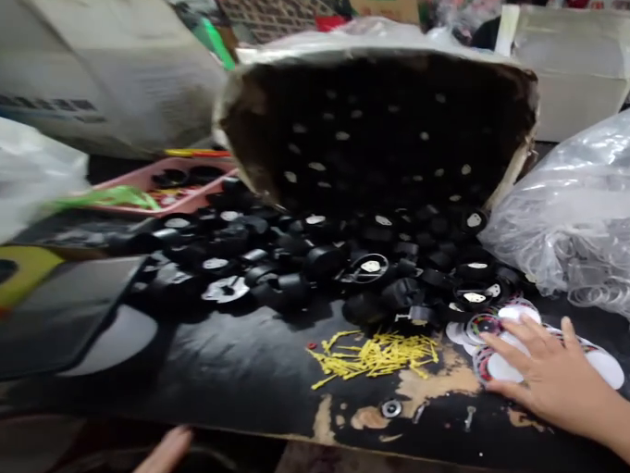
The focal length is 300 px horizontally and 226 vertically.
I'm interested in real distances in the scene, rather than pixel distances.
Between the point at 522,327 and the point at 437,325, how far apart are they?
0.10 meters

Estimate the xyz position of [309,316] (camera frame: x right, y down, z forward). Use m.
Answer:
(-0.005, 0.133, 0.417)

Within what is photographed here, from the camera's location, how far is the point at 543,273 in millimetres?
296

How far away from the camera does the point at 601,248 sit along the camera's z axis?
0.31 meters

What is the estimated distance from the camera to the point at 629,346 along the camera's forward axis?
0.24 meters

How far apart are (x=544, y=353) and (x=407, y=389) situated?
0.500 feet

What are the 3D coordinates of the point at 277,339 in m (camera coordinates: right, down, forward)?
(-0.037, 0.159, 0.404)

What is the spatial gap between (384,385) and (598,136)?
43.1 centimetres

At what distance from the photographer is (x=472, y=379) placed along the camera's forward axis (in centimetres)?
28.0

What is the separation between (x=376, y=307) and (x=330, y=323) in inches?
3.12

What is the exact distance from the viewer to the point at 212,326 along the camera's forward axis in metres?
0.45

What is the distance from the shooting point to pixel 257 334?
41.7 centimetres

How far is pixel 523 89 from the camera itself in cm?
29.4

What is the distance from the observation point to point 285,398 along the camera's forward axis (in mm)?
341

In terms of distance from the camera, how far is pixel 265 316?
436mm

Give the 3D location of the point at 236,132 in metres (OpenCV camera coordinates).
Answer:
(-0.084, -0.173, 0.466)
